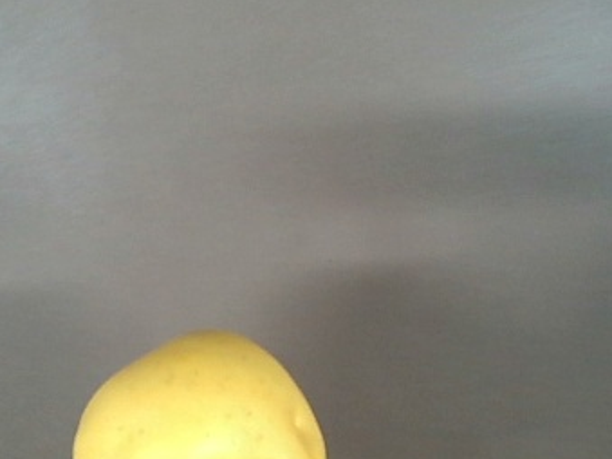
<question>Not the pixel distance, the real one: how far is the spot at (224, 179) from the spot at (407, 40)?</question>
<answer>Roughly 76mm.</answer>
<question>Not the pixel distance, the real one: how far is the spot at (289, 286) from the spot at (282, 226)?</question>
<answer>Roughly 22mm.</answer>
<question>Not the pixel distance, the real one: how far is the spot at (589, 351) from the spot at (42, 201)?</question>
<answer>Roughly 204mm.</answer>
<question>Estimate the camera's range to the spot at (589, 351).</question>
<answer>Roughly 260mm.</answer>
<question>How much distance separates the camera from the spot at (42, 201)?</question>
<answer>Roughly 240mm.</answer>
<question>Depth to the spot at (289, 286), please.</question>
<answer>Roughly 250mm.</answer>
<question>Find the distance between the spot at (407, 40) and the camera.</question>
<answer>Roughly 241mm.</answer>
<question>Along the viewing direction, how far away is the spot at (138, 277)?</question>
<answer>Roughly 246mm.</answer>
